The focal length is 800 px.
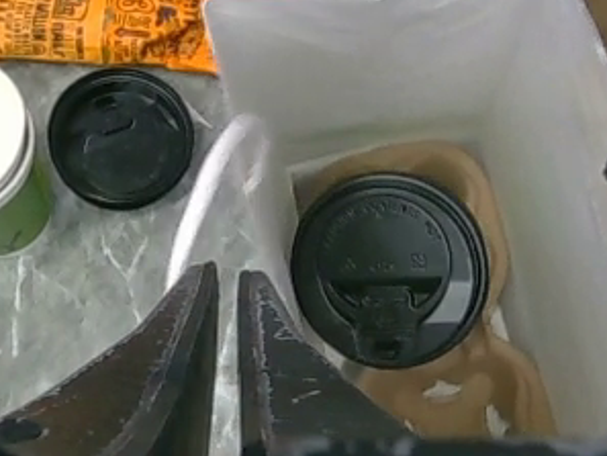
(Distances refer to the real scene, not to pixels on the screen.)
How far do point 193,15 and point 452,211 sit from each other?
26.0 cm

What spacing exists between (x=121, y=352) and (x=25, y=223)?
395mm

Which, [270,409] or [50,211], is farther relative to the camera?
[50,211]

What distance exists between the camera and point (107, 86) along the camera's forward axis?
1.717ft

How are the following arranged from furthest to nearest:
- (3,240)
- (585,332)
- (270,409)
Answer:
(3,240) > (585,332) > (270,409)

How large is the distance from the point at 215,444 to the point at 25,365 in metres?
0.452

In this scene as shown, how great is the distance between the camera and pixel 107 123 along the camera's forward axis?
52.0 cm

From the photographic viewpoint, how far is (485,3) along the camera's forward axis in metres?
0.304

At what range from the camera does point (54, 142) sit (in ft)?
1.645

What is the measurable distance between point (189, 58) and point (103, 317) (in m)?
0.185

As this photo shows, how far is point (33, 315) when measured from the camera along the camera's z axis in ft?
1.639

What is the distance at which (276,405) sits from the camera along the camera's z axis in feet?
0.277

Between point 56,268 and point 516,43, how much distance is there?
1.067 ft

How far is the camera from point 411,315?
0.370 m

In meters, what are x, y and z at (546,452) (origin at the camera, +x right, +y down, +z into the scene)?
(0.010, 0.010, 0.035)

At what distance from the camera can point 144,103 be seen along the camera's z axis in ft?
1.734

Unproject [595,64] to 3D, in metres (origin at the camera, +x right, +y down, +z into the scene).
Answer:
(0.105, -0.059, 0.290)

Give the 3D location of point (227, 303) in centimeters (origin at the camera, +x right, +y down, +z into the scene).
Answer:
(-1.2, 1.1, 12.2)

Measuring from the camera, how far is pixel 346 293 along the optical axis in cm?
37.2

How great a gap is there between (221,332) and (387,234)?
267mm

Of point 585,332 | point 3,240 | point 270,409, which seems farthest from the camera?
point 3,240
